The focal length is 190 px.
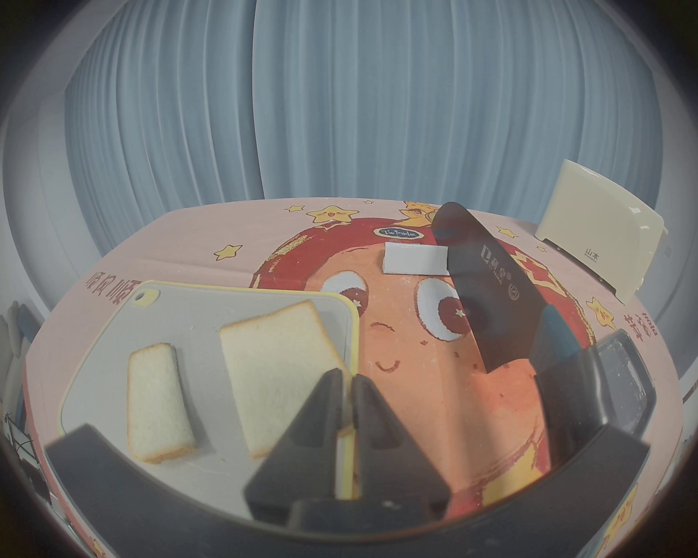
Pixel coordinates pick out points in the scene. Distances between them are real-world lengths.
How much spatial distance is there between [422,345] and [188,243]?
1.029ft

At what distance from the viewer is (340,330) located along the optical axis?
0.11 metres

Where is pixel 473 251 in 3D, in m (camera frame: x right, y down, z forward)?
(0.083, -0.018, 0.110)

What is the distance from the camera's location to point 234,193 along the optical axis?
82.8 cm

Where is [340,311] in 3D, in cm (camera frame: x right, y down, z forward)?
(-0.6, 2.2, 12.5)

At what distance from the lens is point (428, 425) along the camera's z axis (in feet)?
0.24

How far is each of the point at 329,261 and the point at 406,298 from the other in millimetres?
82

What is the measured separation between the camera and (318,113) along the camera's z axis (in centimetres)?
60.2

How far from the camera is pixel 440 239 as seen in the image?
0.565 feet

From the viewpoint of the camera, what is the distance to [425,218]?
286 millimetres

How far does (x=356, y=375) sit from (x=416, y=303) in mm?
72

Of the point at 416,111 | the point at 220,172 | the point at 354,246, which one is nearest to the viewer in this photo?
the point at 354,246

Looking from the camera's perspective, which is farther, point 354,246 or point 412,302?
point 354,246

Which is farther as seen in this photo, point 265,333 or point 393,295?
point 393,295

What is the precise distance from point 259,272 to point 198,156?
3.615 ft

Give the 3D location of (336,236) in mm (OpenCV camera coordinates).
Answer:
(-15, -53, 228)

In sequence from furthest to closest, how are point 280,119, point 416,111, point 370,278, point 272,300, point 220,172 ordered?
point 220,172, point 280,119, point 416,111, point 370,278, point 272,300

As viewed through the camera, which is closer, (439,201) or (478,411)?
(478,411)

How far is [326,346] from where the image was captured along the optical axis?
98 mm

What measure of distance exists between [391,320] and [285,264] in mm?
114

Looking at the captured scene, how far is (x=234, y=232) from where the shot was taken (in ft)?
0.78

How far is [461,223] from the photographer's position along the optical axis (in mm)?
125

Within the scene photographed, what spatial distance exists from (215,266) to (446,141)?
0.86m
